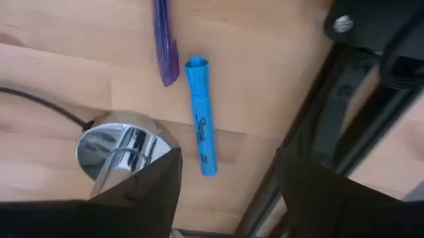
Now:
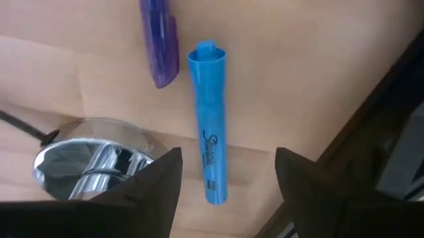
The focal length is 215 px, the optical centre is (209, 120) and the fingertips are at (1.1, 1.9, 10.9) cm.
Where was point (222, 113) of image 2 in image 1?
[209, 103]
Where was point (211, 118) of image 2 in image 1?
[201, 106]
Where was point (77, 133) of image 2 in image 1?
[107, 121]
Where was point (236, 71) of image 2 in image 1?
[218, 75]
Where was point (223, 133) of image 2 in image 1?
[211, 118]
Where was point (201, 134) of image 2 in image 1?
[194, 118]
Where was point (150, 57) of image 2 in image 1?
[160, 66]
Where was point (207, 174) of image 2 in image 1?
[201, 149]
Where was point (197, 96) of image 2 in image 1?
[190, 91]
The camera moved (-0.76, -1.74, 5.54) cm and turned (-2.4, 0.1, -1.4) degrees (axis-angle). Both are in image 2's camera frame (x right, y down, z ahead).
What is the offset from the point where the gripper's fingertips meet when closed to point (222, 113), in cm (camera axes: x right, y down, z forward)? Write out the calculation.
Match in image 1: (209, 103)
Lens distortion: small
Corrected for the turn = (209, 103) rotated by (2.4, -0.1, 1.4) degrees = (209, 94)
Shift in y = 94 - 113 = -19 px
Pixels from centre = 94 - 120 = -26 px
Depth = (focal length × move down - pixels from centre × move ahead) / shift = (215 × (-1.74) - (-26) × 5.54) / (-19) = (-374.1 - (-144.04)) / (-19) = -230.06 / (-19) = 12.1 cm
Right of the camera = (x - centre x) × depth / focal length = (222 - 209) × 12.1 / 215 = 0.7 cm
Down from the camera = (y - centre y) × depth / focal length = (113 - 120) × 12.1 / 215 = -0.4 cm
From the fingertips = (right, down, depth) - fingertips = (0.7, -0.4, 12.1) - (1.1, 1.9, 10.9) = (-0.4, -2.3, 1.2) cm
Between the fingers? no
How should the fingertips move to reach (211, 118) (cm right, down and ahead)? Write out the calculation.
Match in image 1: (201, 106)
Lens distortion: small
Corrected for the turn = (201, 106) rotated by (2.4, -0.1, 1.4) degrees = (201, 97)
Shift in y = 97 - 118 = -21 px
Pixels from centre = 97 - 120 = -23 px
Depth = (focal length × move down - pixels from centre × move ahead) / shift = (215 × (-1.74) - (-23) × 5.54) / (-21) = (-374.1 - (-127.42)) / (-21) = -246.68 / (-21) = 11.7 cm
Right of the camera = (x - centre x) × depth / focal length = (211 - 209) × 11.7 / 215 = 0.1 cm
Down from the camera = (y - centre y) × depth / focal length = (118 - 120) × 11.7 / 215 = -0.1 cm
From the fingertips = (right, down, depth) - fingertips = (0.1, -0.1, 11.7) - (1.1, 1.9, 10.9) = (-1.0, -2.0, 0.8) cm
Between the fingers? no
